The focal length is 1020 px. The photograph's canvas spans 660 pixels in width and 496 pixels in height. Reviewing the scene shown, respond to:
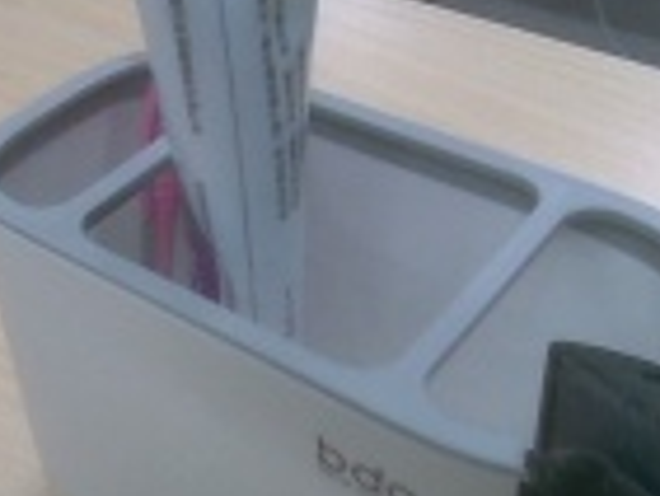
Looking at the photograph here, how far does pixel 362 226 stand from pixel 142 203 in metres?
0.055

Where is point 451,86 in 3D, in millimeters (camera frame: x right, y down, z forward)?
(50, -69, 470)

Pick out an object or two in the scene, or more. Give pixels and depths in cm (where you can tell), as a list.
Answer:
- white holder (269, 456): 19.2 cm
- pink brush (175, 217)
- white tube (222, 35): 16.8 cm

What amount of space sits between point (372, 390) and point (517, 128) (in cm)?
29.2

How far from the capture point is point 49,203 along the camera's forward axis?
9.41 inches

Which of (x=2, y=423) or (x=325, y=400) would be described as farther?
(x=2, y=423)

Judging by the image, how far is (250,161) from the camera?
0.183 meters

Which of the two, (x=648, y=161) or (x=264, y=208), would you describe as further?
(x=648, y=161)

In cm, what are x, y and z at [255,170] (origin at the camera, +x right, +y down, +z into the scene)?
(-1.4, -1.4, 18.4)

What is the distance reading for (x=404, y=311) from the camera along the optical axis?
0.832 feet

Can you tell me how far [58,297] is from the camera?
0.678 feet

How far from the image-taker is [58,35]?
0.493m

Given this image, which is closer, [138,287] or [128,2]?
[138,287]

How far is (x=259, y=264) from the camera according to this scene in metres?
0.195

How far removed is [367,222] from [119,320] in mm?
73

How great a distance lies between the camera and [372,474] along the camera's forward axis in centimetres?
17.6

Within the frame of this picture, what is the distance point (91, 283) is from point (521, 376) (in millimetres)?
87

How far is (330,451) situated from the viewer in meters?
0.179
